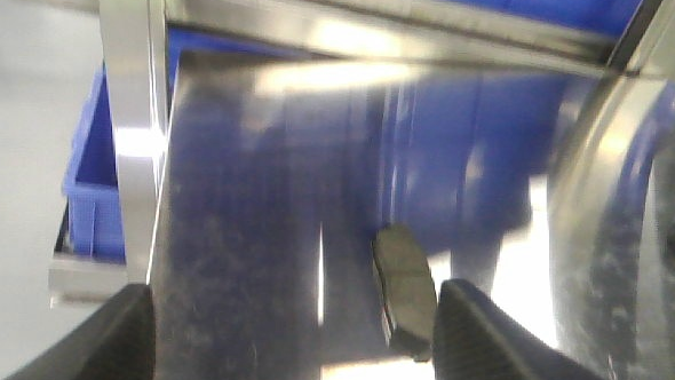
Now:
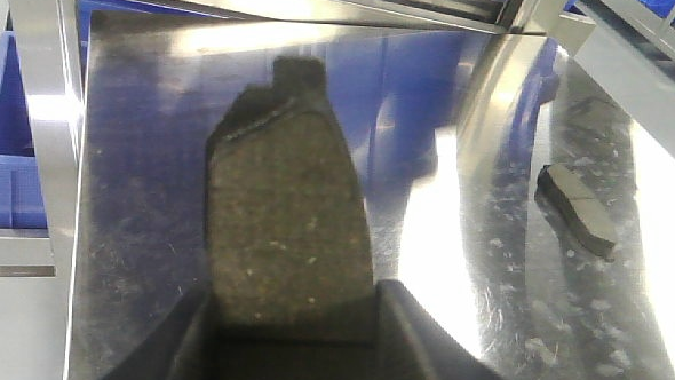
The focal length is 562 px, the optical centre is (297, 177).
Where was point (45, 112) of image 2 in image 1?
[129, 148]
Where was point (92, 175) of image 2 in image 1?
[169, 213]
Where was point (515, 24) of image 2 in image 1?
[630, 67]
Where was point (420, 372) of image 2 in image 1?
on the gripper
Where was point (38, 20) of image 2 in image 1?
[129, 58]
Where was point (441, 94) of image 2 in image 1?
[543, 140]
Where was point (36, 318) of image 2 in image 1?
hidden
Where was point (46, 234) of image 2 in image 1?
[124, 265]
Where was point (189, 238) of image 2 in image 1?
[264, 287]
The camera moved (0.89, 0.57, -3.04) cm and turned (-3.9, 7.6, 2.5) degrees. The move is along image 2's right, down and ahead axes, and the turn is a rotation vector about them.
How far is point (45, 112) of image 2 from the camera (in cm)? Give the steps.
In image 1: (129, 148)
Lens distortion: small
With the camera's turn undone = (129, 148) rotated by (3.9, -7.6, -2.5) degrees = (41, 116)
Shift in x = 41 - 45 = -4 px, too small to triangulate
Depth ≈ 68.2 cm
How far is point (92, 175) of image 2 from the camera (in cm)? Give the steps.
In image 1: (169, 213)
Lens distortion: small
With the camera's turn undone = (169, 213) rotated by (3.9, -7.6, -2.5) degrees = (89, 183)
Shift in y = 183 - 175 = 8 px, too small to triangulate
Depth ≈ 44.4 cm
